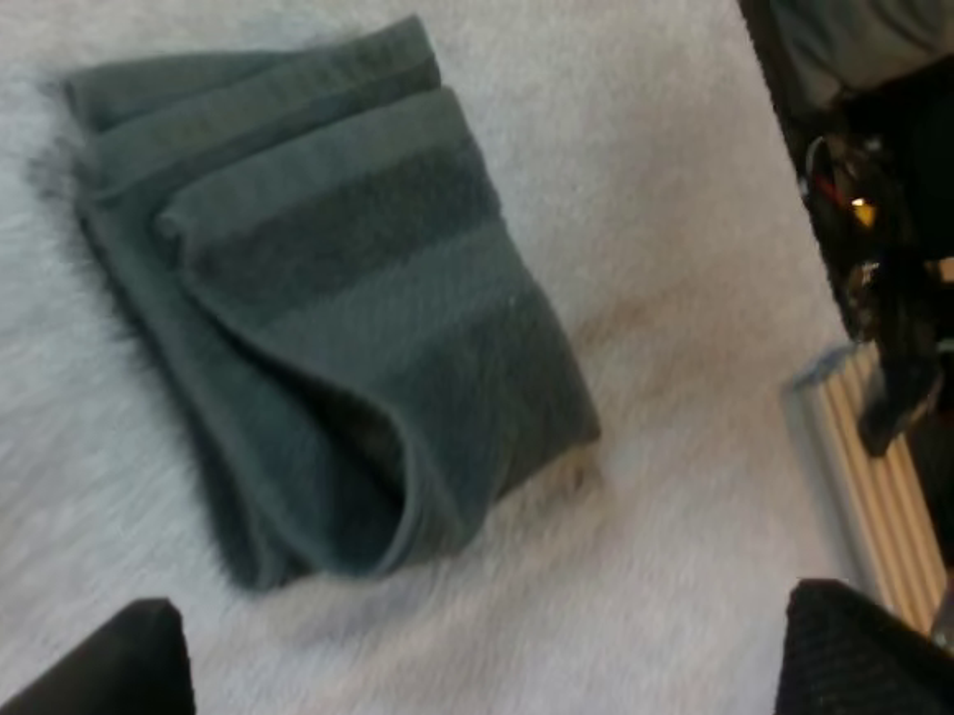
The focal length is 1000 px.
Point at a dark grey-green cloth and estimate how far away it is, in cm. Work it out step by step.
Pixel: (290, 212)
Endpoints: (224, 54), (443, 552)
Span in pixels = √((443 - 224)² + (552 - 54)²) = 544 px
Real span ≈ 16.0 cm
Depth = focal length × real span / span in pixels = 1000 × 16.0 / 544 = 29.4 cm
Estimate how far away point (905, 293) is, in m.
1.164
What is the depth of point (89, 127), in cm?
26.3
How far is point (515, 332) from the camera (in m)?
0.351
